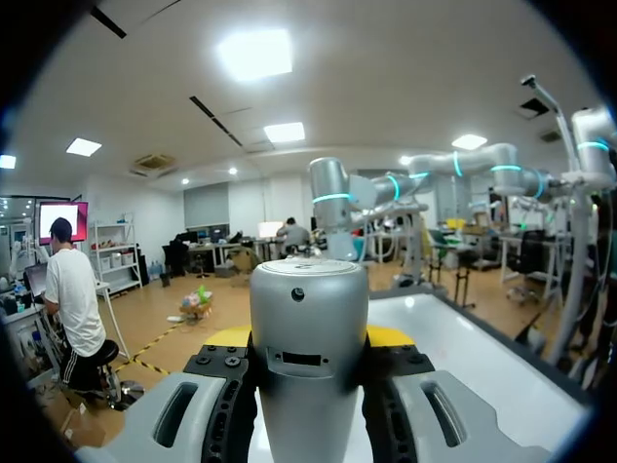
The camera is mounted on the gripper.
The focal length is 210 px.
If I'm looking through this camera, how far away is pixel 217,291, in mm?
Approximately 3353 mm.

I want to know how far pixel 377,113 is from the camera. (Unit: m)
Approximately 2.553 m.

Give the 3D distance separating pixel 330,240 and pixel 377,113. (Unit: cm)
Approximately 284.0 cm.

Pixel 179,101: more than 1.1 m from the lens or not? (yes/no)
Yes.

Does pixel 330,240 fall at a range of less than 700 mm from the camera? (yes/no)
Yes.

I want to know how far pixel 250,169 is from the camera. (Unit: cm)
Approximately 461.8 cm.

